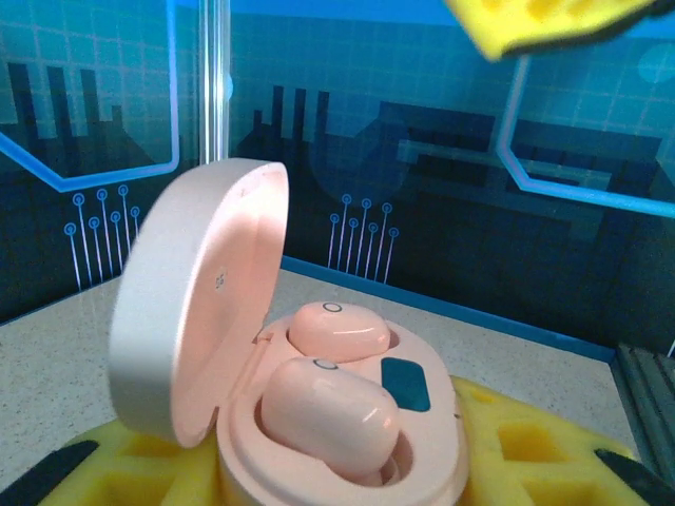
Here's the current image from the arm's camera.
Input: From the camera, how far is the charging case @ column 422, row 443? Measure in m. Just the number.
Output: 0.058
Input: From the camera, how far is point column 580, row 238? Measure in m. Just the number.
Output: 0.579
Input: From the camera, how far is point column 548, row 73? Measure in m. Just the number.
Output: 0.537
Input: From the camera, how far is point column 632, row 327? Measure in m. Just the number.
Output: 0.586
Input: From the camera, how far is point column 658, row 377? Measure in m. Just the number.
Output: 0.527
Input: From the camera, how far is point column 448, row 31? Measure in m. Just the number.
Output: 0.567
